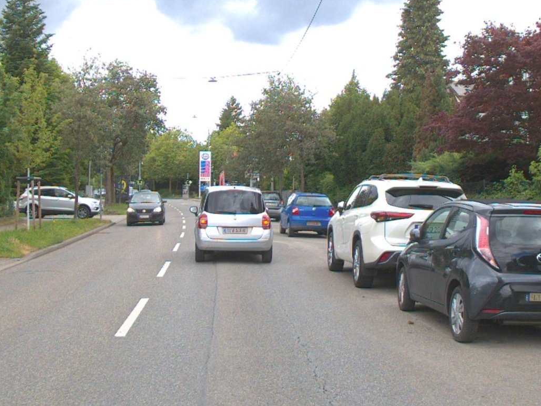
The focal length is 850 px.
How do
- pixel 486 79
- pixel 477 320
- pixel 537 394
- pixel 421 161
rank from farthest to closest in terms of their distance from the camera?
pixel 421 161 → pixel 486 79 → pixel 477 320 → pixel 537 394

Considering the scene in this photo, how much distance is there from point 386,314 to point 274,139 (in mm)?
43549

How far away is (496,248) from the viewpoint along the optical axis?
29.1 feet

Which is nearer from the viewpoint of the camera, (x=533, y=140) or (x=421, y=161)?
(x=533, y=140)

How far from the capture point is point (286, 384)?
683 centimetres

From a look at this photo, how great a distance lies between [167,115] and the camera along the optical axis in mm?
63089

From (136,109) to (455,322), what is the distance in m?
52.3

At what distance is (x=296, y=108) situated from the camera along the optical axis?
4472 cm

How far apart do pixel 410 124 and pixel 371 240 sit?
31.1 metres

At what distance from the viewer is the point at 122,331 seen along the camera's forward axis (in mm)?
9449

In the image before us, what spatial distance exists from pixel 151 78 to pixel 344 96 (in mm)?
14313

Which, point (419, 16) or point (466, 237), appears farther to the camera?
point (419, 16)

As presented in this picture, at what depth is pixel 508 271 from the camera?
8744 mm

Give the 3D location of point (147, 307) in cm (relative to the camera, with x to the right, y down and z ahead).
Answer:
(-163, 133, 1127)

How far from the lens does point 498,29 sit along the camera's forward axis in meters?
28.0

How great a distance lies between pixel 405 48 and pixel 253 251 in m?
48.9

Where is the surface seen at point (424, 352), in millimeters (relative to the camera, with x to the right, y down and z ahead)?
(1527, 1405, 8421)

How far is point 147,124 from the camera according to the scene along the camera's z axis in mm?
64473

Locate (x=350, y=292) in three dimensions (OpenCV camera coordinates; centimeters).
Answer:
(125, 132, 1327)

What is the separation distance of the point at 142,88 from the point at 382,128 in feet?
80.5

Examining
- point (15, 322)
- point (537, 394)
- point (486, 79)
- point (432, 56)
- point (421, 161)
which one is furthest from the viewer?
point (432, 56)

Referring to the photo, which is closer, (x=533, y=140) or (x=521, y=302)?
(x=521, y=302)

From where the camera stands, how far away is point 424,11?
62.5 metres
